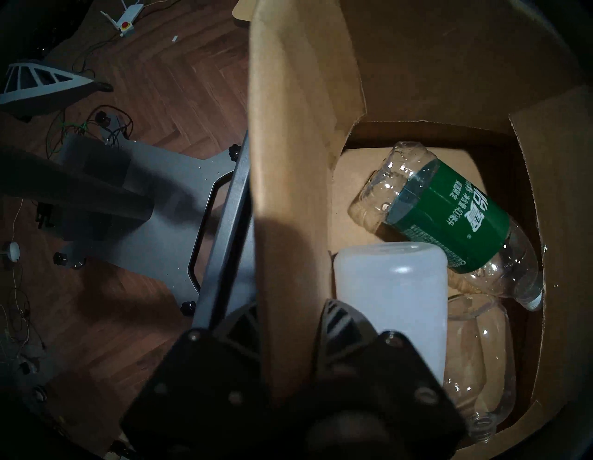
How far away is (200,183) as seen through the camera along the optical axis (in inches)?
36.85

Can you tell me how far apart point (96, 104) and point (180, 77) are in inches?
20.01

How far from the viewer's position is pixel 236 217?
16.4 centimetres

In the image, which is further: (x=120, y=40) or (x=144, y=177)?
(x=120, y=40)

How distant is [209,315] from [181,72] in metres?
1.346

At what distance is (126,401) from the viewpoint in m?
0.933

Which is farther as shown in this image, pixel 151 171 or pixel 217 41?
pixel 217 41

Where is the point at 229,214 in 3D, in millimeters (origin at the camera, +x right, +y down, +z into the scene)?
(-46, -10, 163)

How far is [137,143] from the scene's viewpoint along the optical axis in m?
0.917

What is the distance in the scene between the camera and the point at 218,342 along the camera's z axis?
67 mm

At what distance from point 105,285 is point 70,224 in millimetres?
433

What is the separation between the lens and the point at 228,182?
3.451 feet

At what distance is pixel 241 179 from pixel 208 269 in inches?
2.77

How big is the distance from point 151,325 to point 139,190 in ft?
2.037

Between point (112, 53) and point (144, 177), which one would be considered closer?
point (144, 177)

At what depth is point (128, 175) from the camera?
2.975ft

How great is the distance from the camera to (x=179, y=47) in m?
1.051

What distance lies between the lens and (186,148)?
1027 mm

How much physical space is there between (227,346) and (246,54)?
1.393m

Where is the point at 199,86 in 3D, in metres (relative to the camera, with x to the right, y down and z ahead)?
(-0.470, -0.711, 1.047)

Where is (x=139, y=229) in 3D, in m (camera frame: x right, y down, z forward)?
(-0.653, 0.004, 0.902)
